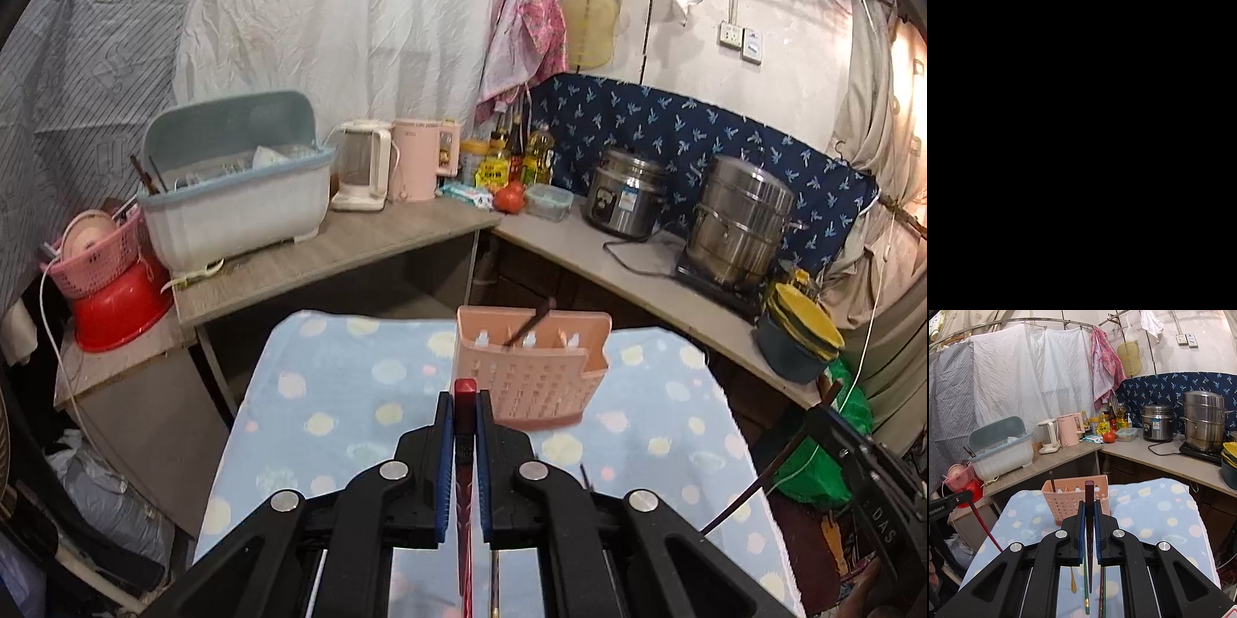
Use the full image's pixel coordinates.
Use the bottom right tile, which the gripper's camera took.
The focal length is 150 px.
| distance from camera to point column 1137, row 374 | 120.1 cm |
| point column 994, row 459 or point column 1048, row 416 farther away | Point column 1048, row 416 |
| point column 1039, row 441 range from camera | 114.3 cm |
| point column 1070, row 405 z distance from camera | 122.8 cm |
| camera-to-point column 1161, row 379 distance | 94.7 cm |
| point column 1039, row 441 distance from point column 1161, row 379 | 113.9 cm |
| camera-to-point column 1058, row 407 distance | 116.7 cm |
